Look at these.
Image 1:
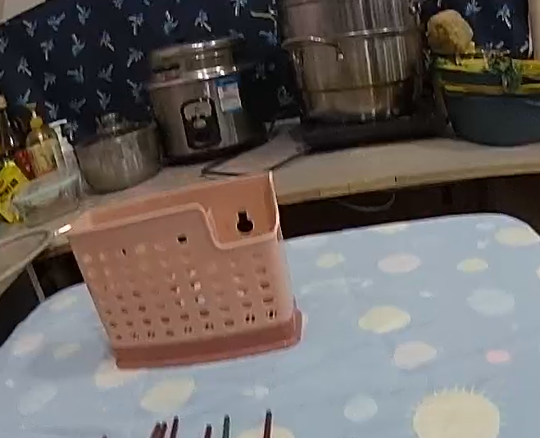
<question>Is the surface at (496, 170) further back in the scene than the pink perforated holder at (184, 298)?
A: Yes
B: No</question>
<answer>A</answer>
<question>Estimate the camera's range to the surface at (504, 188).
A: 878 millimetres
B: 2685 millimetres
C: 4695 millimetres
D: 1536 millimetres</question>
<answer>A</answer>
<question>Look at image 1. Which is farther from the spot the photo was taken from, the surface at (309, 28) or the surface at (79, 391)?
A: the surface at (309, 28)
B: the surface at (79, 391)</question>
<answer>A</answer>
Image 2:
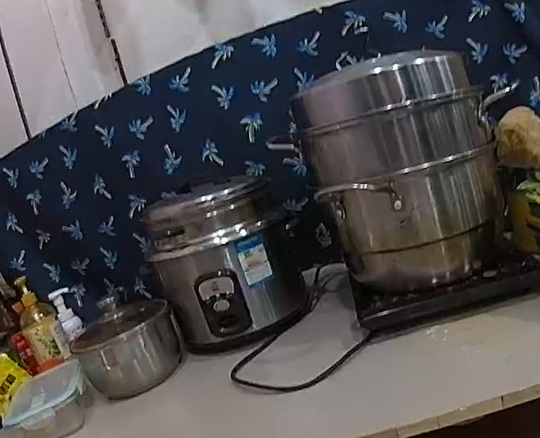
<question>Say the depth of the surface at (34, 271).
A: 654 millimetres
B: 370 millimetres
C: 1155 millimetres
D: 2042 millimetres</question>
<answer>C</answer>
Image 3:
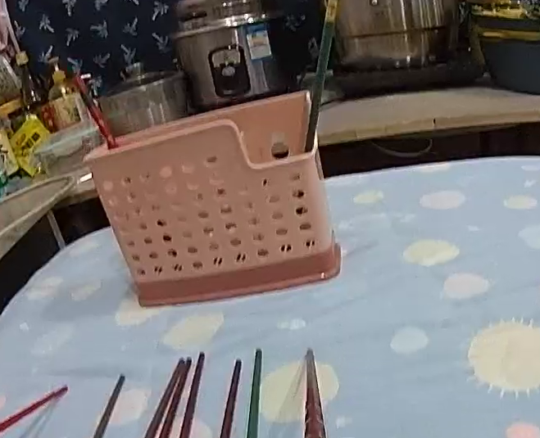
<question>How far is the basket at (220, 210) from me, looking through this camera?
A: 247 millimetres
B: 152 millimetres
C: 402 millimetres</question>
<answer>C</answer>
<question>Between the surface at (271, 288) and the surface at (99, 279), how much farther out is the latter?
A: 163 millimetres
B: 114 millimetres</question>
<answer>B</answer>
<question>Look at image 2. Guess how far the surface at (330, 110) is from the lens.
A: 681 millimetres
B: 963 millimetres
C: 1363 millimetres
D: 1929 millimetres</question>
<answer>A</answer>
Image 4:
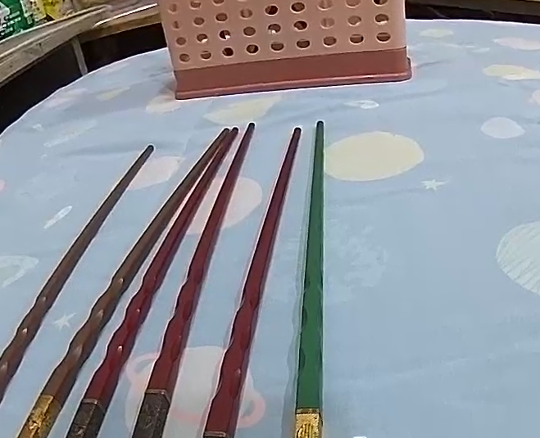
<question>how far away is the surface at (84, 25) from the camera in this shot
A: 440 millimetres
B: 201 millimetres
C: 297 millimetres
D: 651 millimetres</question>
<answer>D</answer>
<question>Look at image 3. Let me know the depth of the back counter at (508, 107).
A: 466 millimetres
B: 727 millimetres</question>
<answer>B</answer>
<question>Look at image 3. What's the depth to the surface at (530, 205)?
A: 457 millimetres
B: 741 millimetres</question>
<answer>A</answer>
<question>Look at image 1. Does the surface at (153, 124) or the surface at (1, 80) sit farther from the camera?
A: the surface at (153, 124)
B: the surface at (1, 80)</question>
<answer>B</answer>
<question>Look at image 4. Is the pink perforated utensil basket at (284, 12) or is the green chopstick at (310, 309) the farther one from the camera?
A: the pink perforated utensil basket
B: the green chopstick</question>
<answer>A</answer>
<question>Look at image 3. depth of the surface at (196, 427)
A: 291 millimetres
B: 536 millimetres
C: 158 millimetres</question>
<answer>A</answer>
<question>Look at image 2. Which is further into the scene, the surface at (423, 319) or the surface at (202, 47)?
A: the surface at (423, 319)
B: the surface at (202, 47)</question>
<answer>B</answer>
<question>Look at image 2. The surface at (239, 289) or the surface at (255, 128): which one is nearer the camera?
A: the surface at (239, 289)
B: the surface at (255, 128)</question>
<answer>A</answer>
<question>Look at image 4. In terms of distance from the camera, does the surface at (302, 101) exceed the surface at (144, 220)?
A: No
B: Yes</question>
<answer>B</answer>
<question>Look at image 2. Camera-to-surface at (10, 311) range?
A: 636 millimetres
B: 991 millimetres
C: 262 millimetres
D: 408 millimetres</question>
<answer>B</answer>
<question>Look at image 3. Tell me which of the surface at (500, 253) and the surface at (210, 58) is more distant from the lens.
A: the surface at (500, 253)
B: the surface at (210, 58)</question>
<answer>B</answer>
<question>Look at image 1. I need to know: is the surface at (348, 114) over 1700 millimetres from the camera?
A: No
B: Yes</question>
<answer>A</answer>
